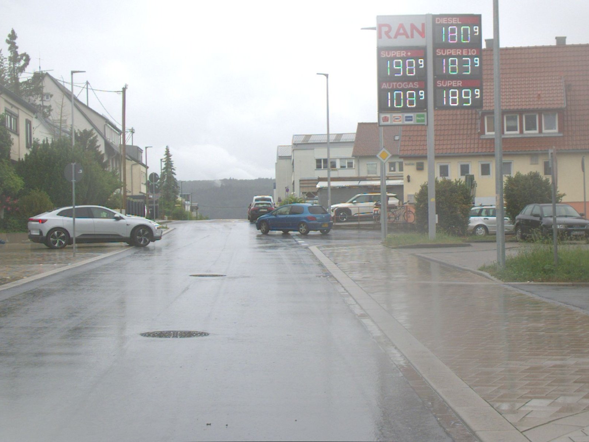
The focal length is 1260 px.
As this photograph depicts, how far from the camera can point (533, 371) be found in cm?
1128

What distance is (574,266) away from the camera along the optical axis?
2312cm

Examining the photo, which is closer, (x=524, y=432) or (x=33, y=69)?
(x=524, y=432)

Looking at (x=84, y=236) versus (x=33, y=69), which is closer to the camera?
(x=84, y=236)

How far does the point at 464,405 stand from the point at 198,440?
91.6 inches

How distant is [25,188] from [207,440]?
1836 inches

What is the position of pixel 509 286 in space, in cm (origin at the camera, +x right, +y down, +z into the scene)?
(367, 111, 2159)

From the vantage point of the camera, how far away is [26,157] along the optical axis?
65622mm

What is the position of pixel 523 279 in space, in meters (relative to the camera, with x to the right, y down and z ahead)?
(4.23, 1.07, 23.35)

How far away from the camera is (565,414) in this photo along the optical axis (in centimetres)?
897

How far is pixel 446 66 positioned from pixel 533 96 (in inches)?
1004

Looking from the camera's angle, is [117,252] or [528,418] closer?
[528,418]

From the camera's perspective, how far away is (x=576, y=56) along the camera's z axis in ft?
222

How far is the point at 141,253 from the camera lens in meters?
45.5

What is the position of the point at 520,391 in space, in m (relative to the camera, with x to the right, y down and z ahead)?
(1.83, 1.36, 10.20)

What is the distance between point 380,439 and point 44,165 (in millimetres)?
53168

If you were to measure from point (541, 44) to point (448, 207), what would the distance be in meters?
24.5

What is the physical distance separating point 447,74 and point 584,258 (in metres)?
18.6

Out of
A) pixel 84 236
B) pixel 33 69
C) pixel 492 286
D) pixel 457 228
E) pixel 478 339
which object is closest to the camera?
pixel 478 339

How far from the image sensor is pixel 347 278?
1006 inches

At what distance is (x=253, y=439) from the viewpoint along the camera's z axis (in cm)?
815

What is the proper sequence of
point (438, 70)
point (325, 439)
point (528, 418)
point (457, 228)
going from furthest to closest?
point (457, 228) > point (438, 70) > point (528, 418) > point (325, 439)

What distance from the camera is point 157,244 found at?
150 feet
